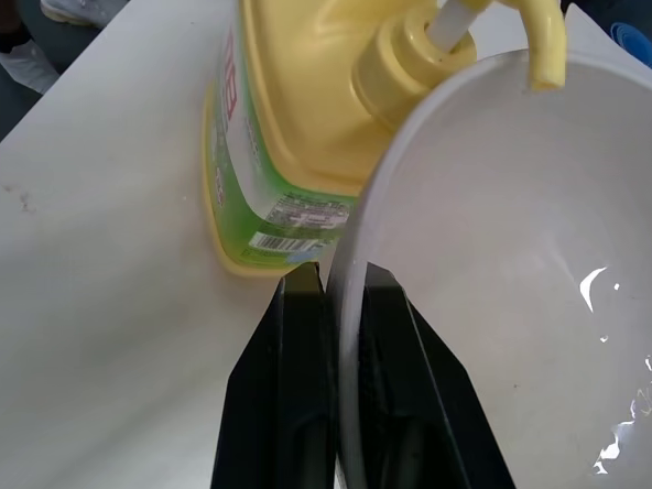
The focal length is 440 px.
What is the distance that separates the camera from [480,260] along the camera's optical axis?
0.135 m

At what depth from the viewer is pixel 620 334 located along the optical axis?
0.147 metres

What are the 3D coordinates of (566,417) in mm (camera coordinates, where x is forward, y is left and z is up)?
(139, -76, -55)

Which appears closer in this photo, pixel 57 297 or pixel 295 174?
pixel 295 174

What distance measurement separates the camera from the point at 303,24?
125 mm

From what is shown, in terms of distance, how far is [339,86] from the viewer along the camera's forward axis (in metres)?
0.119

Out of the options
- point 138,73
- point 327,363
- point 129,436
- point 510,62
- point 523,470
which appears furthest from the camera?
point 138,73

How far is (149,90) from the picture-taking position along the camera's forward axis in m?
0.259

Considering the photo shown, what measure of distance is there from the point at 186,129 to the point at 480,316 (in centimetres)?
20.2

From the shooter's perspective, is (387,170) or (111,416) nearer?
(387,170)

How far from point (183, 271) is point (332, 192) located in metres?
0.123

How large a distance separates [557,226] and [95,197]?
21.5 centimetres

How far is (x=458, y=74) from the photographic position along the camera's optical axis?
0.099 m

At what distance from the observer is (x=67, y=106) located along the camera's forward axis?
0.237 metres

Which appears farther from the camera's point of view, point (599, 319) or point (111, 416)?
point (111, 416)

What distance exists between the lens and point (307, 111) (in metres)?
0.123

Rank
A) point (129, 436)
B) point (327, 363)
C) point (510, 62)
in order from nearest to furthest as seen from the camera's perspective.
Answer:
point (327, 363) < point (510, 62) < point (129, 436)

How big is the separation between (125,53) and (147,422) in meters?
0.216

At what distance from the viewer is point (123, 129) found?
0.803 feet

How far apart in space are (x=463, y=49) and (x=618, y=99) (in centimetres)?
4.7

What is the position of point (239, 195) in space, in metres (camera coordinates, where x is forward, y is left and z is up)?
(0.175, 0.035, 0.020)

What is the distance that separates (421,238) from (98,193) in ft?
0.600

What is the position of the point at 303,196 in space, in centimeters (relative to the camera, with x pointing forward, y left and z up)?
(14.3, 0.7, 1.6)
